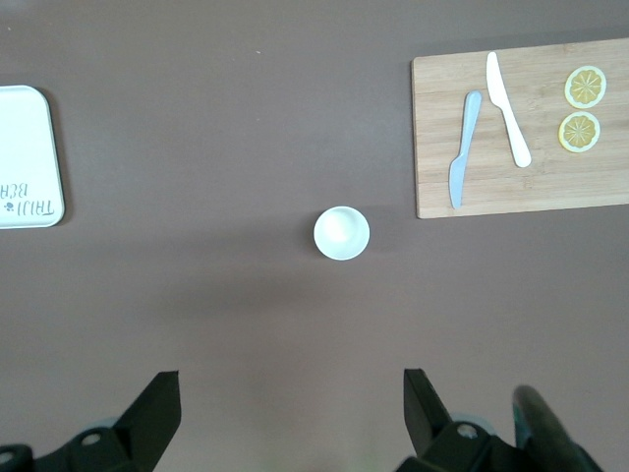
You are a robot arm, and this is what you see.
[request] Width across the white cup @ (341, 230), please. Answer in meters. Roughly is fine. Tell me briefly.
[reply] The breadth of the white cup @ (341, 230) is about 0.08 m.
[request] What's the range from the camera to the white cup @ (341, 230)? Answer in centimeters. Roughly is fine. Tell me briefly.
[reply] The camera sees the white cup @ (341, 230) at a depth of 57 cm.
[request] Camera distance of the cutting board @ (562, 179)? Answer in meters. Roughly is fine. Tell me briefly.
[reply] The cutting board @ (562, 179) sits 0.58 m from the camera.
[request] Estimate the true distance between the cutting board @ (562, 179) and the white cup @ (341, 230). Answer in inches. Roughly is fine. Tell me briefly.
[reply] Measured in 3D, the distance from the cutting board @ (562, 179) to the white cup @ (341, 230) is 14 in.
